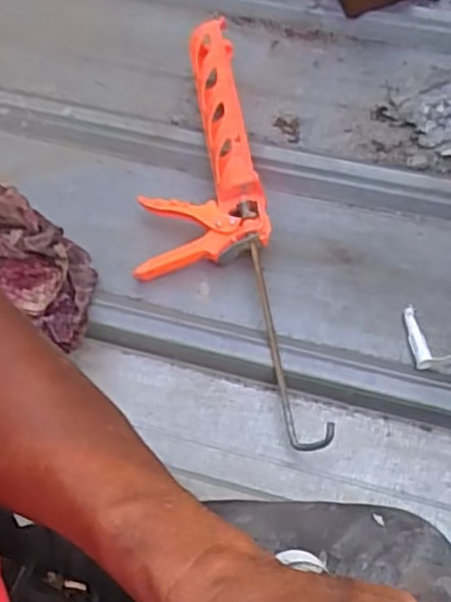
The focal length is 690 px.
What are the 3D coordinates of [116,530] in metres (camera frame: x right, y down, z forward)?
(-0.046, 0.097, 0.285)

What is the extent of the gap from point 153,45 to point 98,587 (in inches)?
30.63

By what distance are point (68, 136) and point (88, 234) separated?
0.157 m

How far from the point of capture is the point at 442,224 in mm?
829

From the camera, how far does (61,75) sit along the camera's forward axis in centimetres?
101.9

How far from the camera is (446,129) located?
900 mm

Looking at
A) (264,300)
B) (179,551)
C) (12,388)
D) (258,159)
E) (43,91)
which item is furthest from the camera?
(43,91)

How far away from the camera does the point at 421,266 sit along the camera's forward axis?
80.1 centimetres

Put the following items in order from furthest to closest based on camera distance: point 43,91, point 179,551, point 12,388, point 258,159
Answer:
1. point 43,91
2. point 258,159
3. point 12,388
4. point 179,551

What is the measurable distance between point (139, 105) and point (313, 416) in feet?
1.630

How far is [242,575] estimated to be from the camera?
0.264 metres

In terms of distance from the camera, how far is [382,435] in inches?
27.60

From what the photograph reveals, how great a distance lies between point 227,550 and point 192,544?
0.015 meters

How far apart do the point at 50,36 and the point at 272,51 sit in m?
0.320

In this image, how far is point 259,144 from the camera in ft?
2.974

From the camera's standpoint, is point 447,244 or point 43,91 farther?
point 43,91

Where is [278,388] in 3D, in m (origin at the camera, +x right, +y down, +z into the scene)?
(0.058, 0.096, 0.740)

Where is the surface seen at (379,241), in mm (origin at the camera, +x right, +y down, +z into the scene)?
(184, -68, 830)

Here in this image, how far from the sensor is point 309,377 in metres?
0.726

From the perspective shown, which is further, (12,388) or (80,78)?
(80,78)

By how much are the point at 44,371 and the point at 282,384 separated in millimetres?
415

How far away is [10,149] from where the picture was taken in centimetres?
97.8

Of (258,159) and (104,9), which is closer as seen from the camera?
(258,159)
